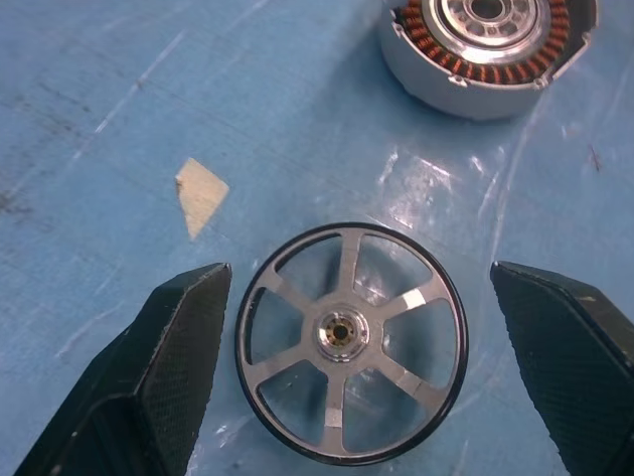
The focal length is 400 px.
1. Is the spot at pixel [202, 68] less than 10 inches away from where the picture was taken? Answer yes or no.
yes
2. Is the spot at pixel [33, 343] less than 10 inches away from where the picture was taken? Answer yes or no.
yes
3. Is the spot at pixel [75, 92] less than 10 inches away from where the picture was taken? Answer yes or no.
yes
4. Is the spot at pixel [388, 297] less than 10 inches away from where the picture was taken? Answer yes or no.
yes
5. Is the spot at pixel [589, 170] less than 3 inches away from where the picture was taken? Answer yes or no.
no
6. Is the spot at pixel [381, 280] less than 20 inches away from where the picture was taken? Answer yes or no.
yes
